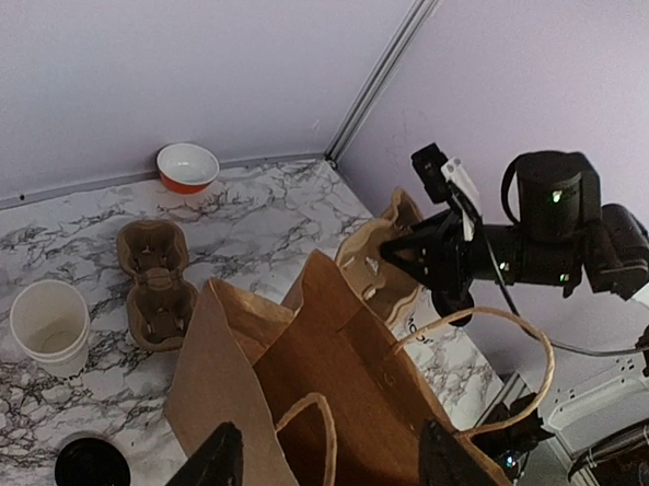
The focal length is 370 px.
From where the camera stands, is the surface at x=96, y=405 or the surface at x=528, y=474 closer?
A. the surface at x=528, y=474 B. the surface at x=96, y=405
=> B. the surface at x=96, y=405
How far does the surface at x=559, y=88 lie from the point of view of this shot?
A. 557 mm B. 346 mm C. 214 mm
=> A. 557 mm
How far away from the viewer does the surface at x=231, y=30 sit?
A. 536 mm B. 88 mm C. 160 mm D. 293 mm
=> A. 536 mm
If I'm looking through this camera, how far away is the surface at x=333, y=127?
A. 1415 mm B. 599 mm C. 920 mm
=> C. 920 mm
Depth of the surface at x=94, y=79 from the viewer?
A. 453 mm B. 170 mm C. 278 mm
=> A. 453 mm
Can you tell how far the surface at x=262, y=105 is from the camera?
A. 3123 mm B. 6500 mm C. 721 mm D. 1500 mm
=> C. 721 mm
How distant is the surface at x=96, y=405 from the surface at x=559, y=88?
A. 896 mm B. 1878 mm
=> A. 896 mm
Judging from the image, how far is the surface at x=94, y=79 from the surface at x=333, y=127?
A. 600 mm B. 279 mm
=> A. 600 mm
